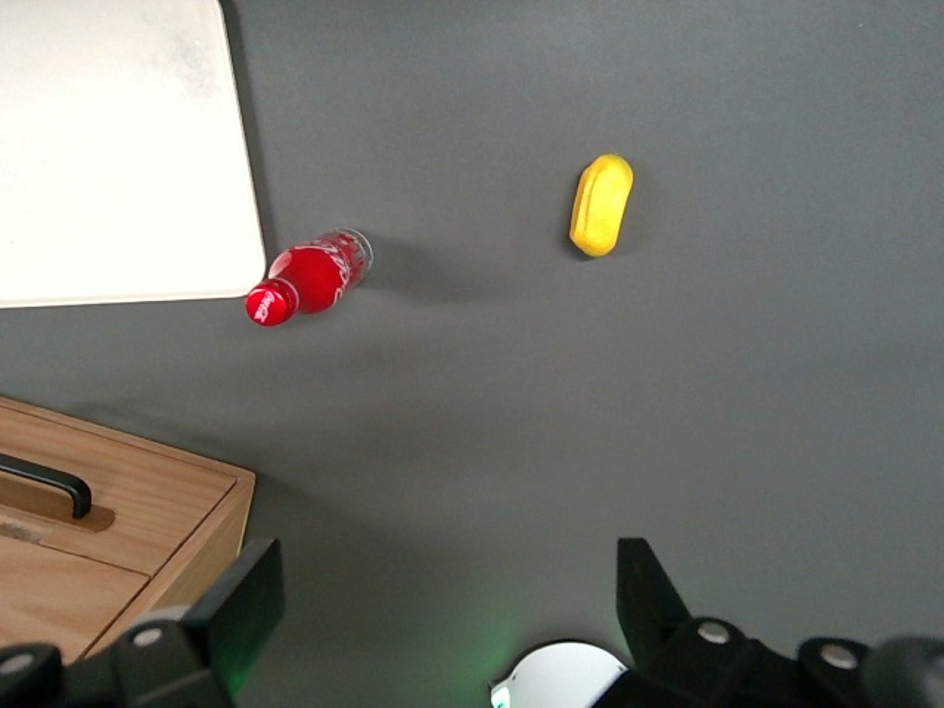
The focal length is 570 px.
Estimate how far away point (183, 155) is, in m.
0.49
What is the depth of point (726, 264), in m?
0.51
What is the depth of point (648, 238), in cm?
50.6
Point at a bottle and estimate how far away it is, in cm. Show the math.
Pixel: (313, 273)
Edges: (295, 247), (321, 311)
Apparent span = sqrt((321 - 295)**2 + (311 - 247)**2) = 69 px
True span ~ 5.0 cm
Distance = focal length * true span / apparent span = 570 * 5.0 / 69 = 41.3 cm
